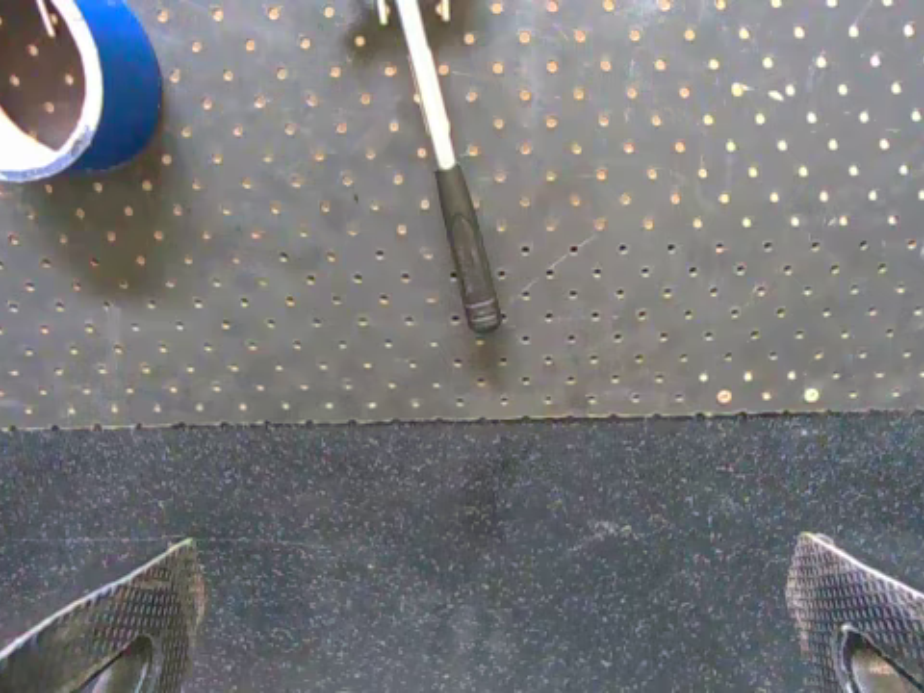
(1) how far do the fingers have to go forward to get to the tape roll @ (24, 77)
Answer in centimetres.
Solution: 24.9
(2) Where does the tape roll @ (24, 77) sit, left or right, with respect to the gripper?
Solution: left
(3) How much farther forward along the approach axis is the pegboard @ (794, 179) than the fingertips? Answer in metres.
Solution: 0.252
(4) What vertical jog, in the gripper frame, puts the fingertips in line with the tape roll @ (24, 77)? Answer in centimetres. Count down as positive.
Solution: -4.8
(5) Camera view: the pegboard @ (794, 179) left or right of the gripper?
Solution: right
